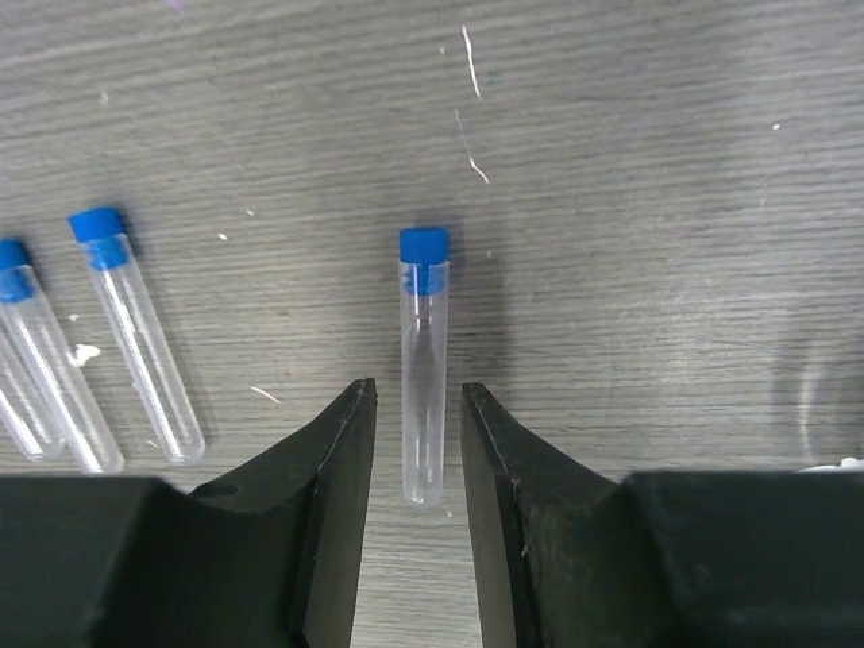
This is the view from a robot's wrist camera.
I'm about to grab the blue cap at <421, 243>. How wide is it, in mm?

12

